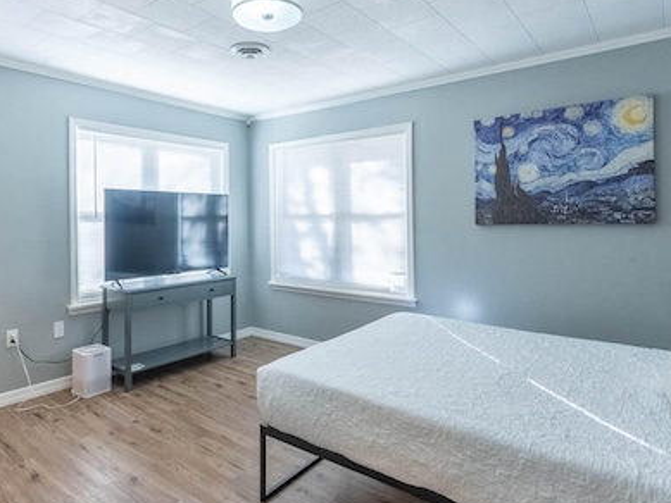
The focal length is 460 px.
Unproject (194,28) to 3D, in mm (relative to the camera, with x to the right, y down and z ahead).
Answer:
(-838, -1316, 2578)

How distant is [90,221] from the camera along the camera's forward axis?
3588 millimetres

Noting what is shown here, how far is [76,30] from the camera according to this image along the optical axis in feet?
8.34

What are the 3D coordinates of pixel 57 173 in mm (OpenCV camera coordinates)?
(-2117, -599, 3319)

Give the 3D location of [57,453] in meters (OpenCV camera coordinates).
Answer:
(-1.55, 1.11, 2.52)

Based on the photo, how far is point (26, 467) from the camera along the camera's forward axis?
2.37m

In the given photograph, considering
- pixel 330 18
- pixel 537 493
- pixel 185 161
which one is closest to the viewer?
pixel 537 493

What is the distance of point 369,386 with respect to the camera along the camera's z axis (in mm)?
1995

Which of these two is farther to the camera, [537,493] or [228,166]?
[228,166]

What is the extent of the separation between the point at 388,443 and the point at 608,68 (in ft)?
9.15

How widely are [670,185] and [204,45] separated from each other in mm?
3017

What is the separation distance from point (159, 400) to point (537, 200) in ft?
9.94

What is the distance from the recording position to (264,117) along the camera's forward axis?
188 inches

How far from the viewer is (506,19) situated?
265cm

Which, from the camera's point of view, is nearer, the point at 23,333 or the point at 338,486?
the point at 338,486

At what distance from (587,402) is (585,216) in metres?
1.70

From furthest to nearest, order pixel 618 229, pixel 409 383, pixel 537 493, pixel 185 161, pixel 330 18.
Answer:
pixel 185 161 → pixel 618 229 → pixel 330 18 → pixel 409 383 → pixel 537 493

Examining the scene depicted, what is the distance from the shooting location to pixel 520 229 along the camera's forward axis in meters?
3.49

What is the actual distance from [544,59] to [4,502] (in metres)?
4.06

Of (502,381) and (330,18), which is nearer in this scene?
(502,381)

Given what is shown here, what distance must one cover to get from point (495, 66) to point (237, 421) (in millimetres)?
3084

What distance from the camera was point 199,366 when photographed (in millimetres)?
4050

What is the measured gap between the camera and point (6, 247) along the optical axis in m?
3.08
